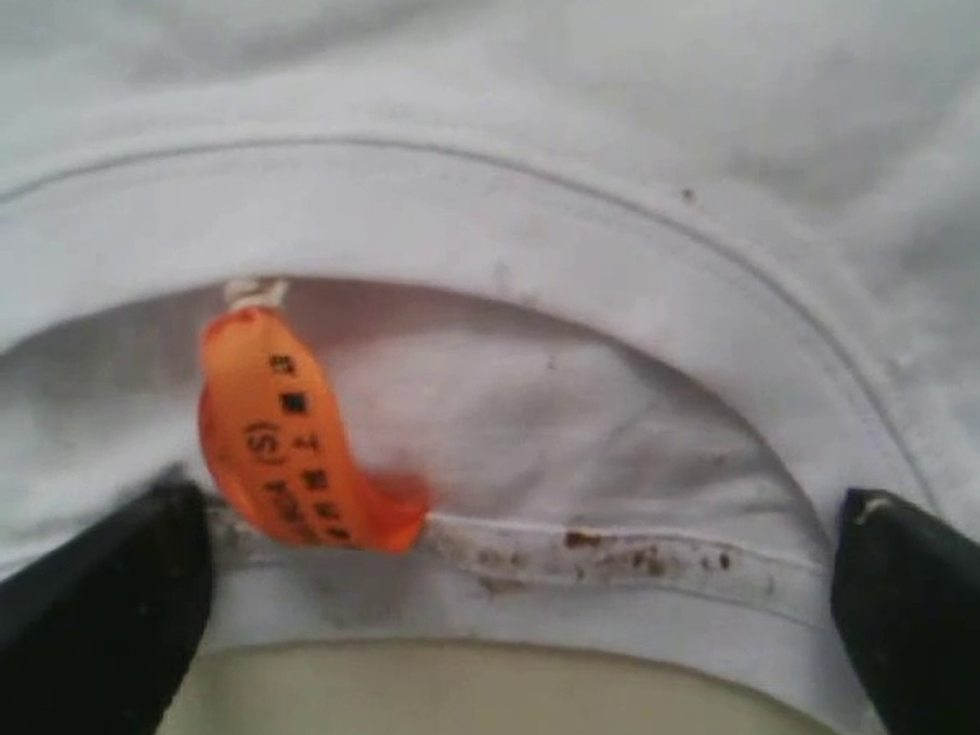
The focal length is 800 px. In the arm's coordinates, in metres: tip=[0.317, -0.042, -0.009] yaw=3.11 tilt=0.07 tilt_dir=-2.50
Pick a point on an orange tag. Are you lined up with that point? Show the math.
Orange tag: at (278, 434)
Where the gripper would land: (529, 546)
Gap right in the image ≈ -0.032 m
Gap up in the image ≈ 0.027 m
Image right, in the arm's axes = (cos(yaw), sin(yaw)) = (cos(3.11), sin(3.11)) = (-1.000, 0.032)
Image up, in the arm's axes = (-sin(yaw), cos(yaw)) = (-0.032, -1.000)
Move = gap right × image right + gap up × image up = -0.032 × (-1.000, 0.032) + 0.027 × (-0.032, -1.000) = (0.031, -0.028) m
Goal = tip + move = (0.317, -0.042) + (0.031, -0.028) = (0.348, -0.070) m
Distance to move = √(0.031² + (-0.028)²) = 0.042 m
Lined up (within 0.02 m)? 0.042 ≥ 0.02, so no
